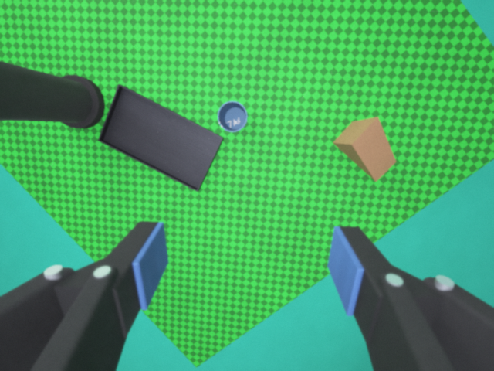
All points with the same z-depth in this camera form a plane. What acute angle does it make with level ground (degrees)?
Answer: 12°
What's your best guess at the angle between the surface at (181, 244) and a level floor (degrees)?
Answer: 0°
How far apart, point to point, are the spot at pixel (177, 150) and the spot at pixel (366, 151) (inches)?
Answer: 12 in
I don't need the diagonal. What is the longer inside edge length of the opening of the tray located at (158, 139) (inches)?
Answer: 8 in
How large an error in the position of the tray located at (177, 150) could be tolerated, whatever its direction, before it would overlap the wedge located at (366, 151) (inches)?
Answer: 7 in
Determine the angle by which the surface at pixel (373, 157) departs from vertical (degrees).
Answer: 44°
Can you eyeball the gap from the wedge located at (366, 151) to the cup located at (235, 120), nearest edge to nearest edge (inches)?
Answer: 6 in
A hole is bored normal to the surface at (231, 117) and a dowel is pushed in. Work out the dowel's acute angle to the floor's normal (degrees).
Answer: 0°
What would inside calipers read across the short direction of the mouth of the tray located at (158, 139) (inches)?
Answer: 4 in
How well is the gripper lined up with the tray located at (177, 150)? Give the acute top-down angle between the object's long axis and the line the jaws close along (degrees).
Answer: 26°
